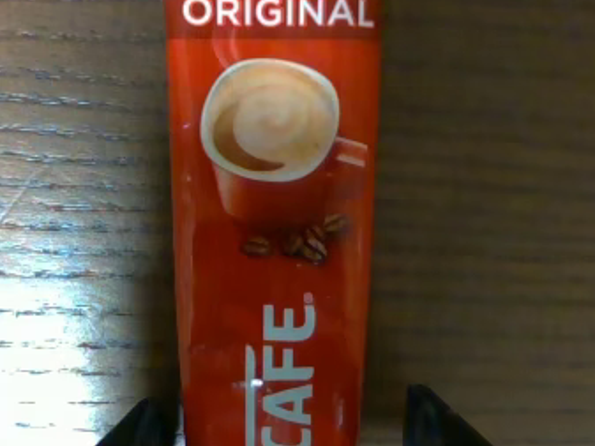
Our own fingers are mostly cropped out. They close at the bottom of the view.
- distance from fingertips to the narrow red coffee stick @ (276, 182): 5 cm.
